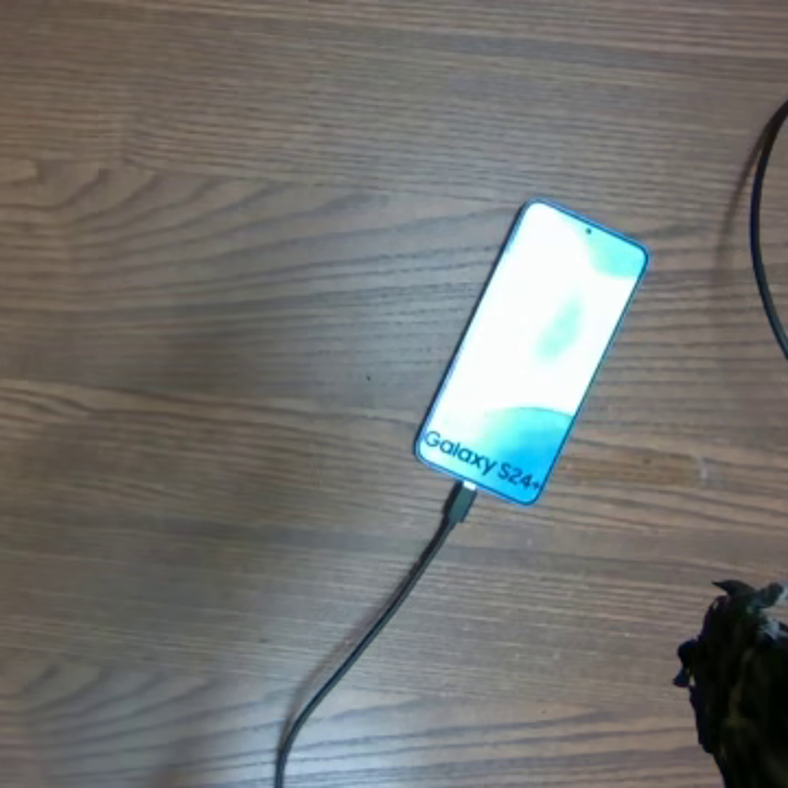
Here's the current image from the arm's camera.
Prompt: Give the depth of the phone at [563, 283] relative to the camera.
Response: 39.0cm

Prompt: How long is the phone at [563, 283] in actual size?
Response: 15.7cm

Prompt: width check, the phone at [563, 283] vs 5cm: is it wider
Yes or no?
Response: Yes

